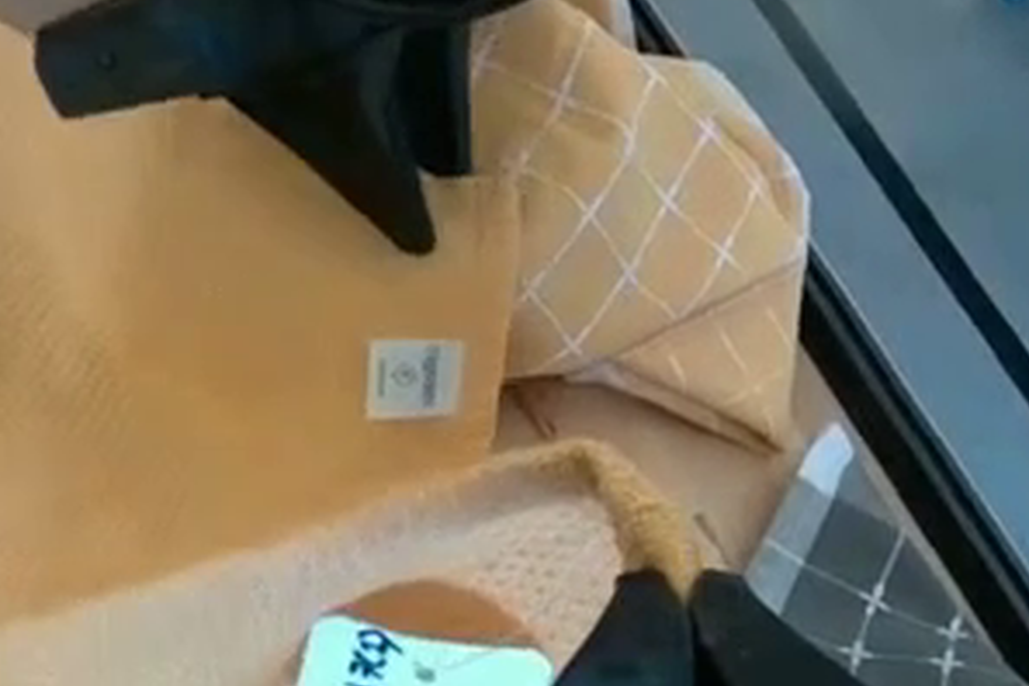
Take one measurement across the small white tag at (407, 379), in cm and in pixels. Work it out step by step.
Actual size ≈ 3.0 cm
Endpoints: (368, 379), (462, 379)
Size in the image = 462 − 368 = 94 px
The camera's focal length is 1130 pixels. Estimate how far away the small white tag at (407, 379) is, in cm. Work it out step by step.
Depth = focal length × actual size / size in the image = 1130 × 3.0 / 94 = 36.1 cm
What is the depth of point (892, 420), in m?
0.485
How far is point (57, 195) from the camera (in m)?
0.380
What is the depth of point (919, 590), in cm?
43.1
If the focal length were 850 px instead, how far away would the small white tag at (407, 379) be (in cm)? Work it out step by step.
Depth = focal length × actual size / size in the image = 850 × 3.0 / 94 = 27.1 cm
